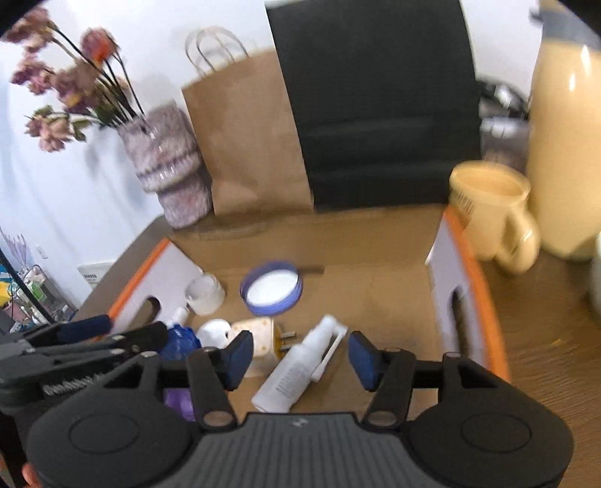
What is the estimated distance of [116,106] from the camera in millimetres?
354

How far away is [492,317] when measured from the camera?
5.49 inches

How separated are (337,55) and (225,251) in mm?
285

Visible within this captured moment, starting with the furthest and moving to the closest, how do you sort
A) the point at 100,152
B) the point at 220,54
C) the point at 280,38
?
1. the point at 100,152
2. the point at 220,54
3. the point at 280,38

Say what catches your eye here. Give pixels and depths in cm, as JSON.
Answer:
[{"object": "blue cap", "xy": [180, 344], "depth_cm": 23.1}, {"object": "white spray bottle", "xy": [297, 370], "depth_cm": 20.0}, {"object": "yellow mug", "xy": [492, 214], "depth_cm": 22.9}]

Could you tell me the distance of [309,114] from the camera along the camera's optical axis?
0.332m

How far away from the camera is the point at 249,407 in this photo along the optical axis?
210mm

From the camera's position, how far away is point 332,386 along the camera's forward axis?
8.24 inches

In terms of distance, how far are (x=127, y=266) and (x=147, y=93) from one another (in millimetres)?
365

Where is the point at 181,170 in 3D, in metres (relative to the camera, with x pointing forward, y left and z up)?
(0.447, 0.216, 0.180)

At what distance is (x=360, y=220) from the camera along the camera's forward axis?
260mm

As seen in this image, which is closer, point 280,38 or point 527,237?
point 527,237

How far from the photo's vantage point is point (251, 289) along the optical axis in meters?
0.306

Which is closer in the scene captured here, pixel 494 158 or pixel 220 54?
pixel 494 158

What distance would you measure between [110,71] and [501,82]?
0.632 m

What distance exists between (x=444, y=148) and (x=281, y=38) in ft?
0.844

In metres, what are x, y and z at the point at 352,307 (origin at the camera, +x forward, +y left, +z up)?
(0.266, -0.048, -0.035)

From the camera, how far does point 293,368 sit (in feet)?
0.659
